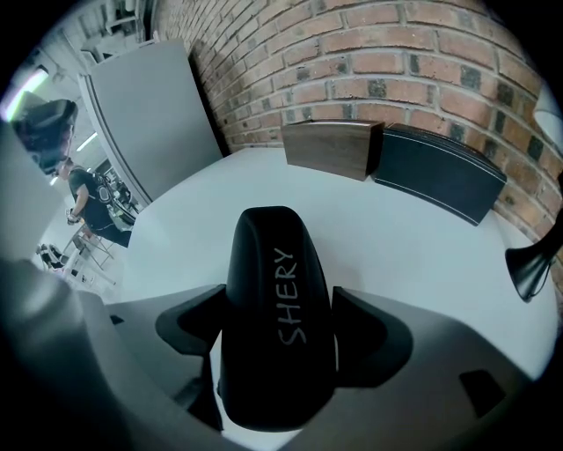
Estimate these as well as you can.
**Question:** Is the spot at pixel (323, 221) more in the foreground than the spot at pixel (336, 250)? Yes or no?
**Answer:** No

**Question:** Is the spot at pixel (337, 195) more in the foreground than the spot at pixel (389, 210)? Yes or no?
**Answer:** No

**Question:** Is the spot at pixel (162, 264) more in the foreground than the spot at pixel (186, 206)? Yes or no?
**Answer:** Yes

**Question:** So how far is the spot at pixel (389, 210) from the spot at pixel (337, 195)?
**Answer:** 8.3 centimeters

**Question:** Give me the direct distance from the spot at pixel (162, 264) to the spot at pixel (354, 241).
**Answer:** 29.6 centimeters

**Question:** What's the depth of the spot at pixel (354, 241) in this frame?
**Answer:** 14.2 centimeters

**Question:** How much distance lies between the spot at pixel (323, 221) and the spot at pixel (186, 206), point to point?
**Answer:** 33.6 centimeters

